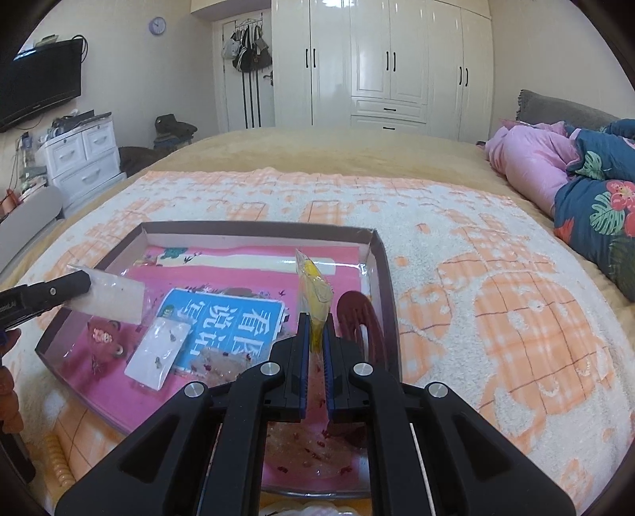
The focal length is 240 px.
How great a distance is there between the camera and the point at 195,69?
1953 mm

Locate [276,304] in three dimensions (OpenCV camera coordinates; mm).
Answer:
(-34, 37, 206)

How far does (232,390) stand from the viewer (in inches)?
2.54

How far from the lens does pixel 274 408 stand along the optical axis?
63 mm

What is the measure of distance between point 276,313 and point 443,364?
0.457 feet

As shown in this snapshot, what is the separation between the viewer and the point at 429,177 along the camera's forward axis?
527 millimetres

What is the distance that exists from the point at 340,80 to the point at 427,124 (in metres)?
0.990

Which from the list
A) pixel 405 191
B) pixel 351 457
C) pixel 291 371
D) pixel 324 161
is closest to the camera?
pixel 291 371

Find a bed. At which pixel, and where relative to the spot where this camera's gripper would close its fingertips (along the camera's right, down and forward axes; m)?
(318, 151), offset (0.008, -0.377, 0.576)

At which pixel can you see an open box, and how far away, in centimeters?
(381,270), 20.0 centimeters

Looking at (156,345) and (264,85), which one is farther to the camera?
(264,85)

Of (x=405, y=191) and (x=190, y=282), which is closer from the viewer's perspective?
(x=190, y=282)

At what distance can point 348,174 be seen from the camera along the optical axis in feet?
1.628

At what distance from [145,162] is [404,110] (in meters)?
2.340

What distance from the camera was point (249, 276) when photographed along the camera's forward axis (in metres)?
0.237

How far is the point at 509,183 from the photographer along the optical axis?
603 mm

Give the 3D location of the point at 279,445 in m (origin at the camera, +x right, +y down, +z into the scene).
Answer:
(-0.021, 0.106, 0.109)

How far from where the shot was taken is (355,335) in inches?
6.41

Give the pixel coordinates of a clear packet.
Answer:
(114, 298)

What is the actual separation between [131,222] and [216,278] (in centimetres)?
27.0
